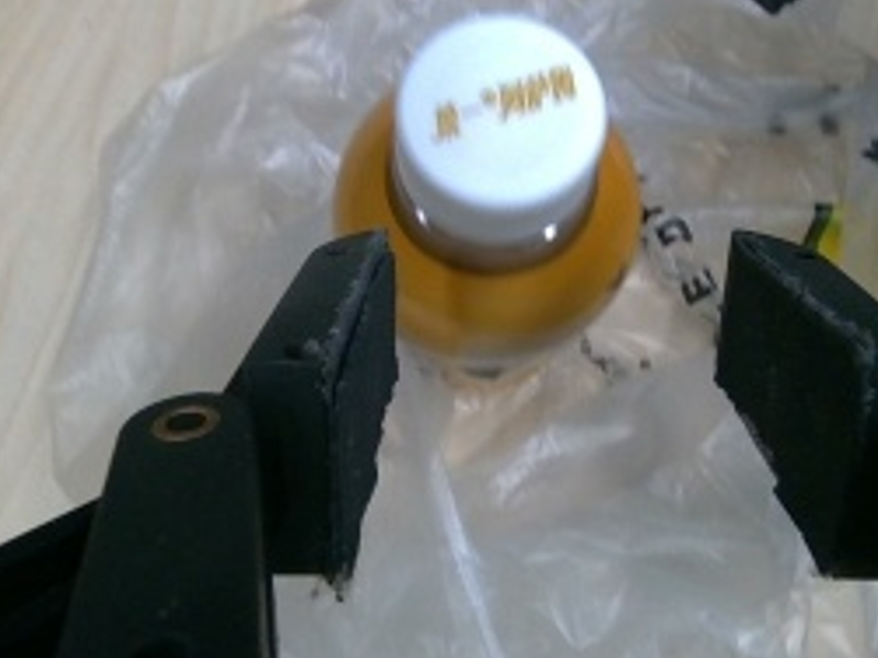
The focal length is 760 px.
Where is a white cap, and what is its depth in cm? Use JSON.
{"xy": [501, 99], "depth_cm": 10.5}
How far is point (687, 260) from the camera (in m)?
0.259
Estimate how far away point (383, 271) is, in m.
0.092
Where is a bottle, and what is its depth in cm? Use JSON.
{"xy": [484, 166], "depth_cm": 10.2}
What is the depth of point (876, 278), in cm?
21.5
